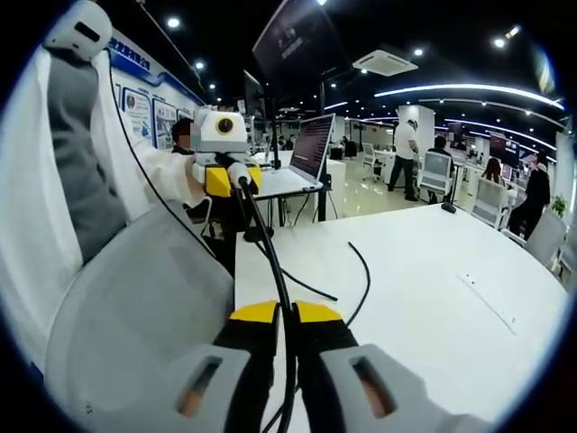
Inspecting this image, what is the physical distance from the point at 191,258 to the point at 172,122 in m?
3.042

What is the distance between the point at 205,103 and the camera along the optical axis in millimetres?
3830

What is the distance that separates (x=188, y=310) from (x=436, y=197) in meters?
3.407

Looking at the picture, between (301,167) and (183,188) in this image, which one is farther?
(301,167)

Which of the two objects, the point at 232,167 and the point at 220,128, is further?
the point at 220,128

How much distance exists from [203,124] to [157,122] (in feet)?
8.451

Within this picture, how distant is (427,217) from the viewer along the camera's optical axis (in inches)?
27.38

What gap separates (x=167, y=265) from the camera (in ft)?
0.845

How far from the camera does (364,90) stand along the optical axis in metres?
4.169

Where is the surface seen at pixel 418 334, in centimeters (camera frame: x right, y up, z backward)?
(24.7, -22.3, -24.5)

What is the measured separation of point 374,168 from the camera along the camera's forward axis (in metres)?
4.147

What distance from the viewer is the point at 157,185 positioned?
295 millimetres

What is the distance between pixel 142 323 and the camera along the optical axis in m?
0.160

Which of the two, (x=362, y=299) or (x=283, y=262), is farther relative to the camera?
(x=283, y=262)

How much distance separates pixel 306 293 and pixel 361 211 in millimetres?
2504

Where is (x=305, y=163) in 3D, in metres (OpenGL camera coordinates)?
(0.064, 0.208, -0.719)

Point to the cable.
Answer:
(271, 262)

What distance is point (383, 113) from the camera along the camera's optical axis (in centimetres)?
471.0
